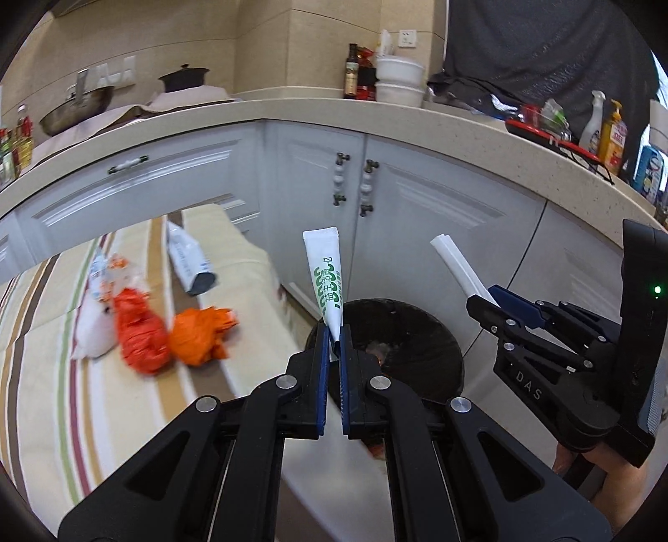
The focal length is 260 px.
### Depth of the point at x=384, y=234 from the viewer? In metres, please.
0.508 m.

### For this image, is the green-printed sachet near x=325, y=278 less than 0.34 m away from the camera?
Yes.

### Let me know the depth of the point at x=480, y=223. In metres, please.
0.346 m.

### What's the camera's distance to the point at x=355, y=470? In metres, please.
0.123 m.

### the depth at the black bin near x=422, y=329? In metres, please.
0.475 m.

